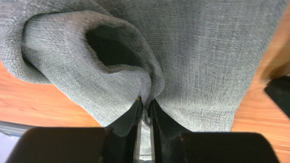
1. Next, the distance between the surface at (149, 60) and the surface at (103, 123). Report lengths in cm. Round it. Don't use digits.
twelve centimetres
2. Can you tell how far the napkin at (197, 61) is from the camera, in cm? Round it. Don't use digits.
ten centimetres
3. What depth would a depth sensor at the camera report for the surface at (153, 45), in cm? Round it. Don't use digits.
ten centimetres
